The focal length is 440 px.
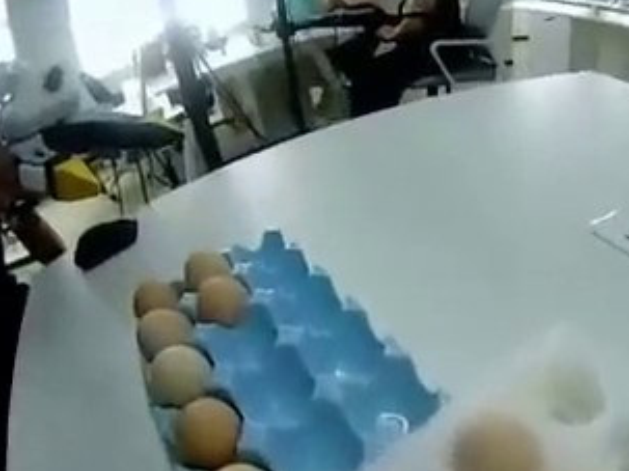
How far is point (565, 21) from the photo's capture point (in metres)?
2.434

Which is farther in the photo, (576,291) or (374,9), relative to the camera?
(374,9)

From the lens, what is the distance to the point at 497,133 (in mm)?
560

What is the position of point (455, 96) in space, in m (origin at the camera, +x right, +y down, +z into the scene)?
(0.237, -0.261, 0.740)

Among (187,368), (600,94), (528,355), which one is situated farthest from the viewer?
(600,94)

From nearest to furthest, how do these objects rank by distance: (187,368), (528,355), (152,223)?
(528,355) → (187,368) → (152,223)

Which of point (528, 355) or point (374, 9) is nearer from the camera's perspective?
point (528, 355)

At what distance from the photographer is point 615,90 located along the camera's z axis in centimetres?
71.0

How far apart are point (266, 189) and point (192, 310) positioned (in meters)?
0.259

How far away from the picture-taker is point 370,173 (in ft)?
1.698

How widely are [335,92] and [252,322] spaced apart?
7.209ft

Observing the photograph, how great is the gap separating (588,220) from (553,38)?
2979 millimetres

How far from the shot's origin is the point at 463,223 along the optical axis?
0.389 m

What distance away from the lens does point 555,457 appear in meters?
0.154

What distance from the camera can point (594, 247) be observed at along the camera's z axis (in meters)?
0.318

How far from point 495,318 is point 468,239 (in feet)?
0.330

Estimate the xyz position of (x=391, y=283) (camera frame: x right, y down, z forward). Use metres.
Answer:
(0.061, 0.038, 0.339)

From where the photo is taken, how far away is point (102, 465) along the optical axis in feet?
0.860

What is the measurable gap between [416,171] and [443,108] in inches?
9.72

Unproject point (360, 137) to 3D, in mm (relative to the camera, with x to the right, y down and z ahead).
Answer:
(60, -144, 632)

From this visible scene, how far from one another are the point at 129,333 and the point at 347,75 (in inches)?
81.65

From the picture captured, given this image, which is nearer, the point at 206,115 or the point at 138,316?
the point at 138,316

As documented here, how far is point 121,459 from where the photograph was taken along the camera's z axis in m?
0.263
